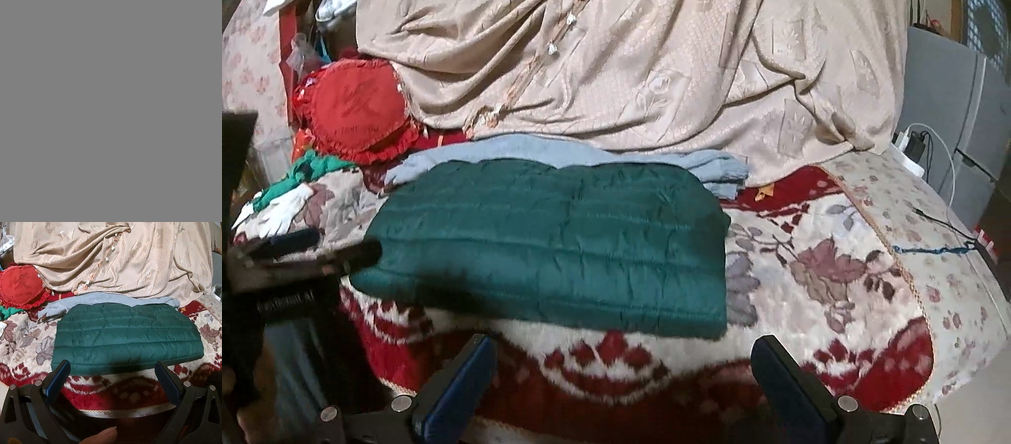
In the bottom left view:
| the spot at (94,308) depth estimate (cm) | 35.1 |
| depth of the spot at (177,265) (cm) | 50.0 |
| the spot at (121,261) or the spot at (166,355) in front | spot at (166,355) |
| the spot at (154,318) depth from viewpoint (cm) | 29.4 |
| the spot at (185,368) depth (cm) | 25.7 |
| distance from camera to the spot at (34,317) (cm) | 48.1 |
